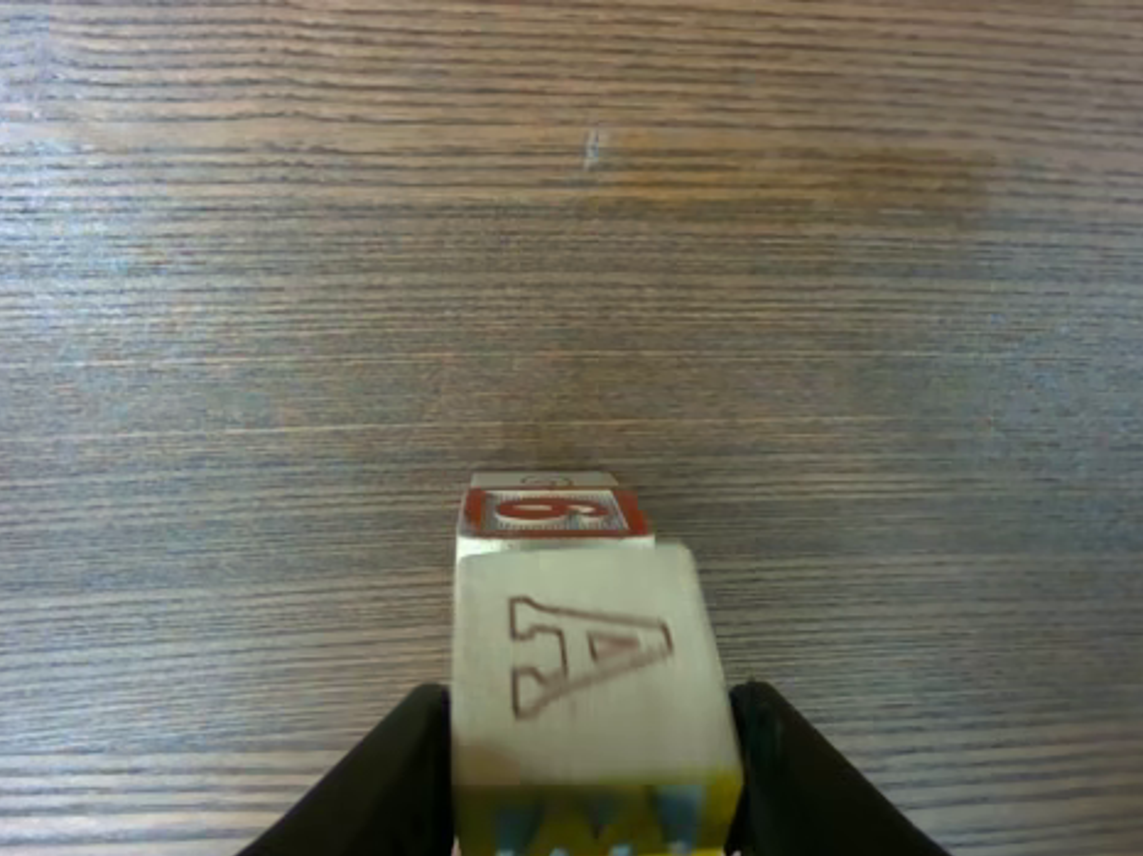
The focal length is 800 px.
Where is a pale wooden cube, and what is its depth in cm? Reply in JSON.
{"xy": [594, 751], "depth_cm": 8.1}
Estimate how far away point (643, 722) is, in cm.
8.3
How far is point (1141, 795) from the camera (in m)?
0.211
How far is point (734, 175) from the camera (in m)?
0.166
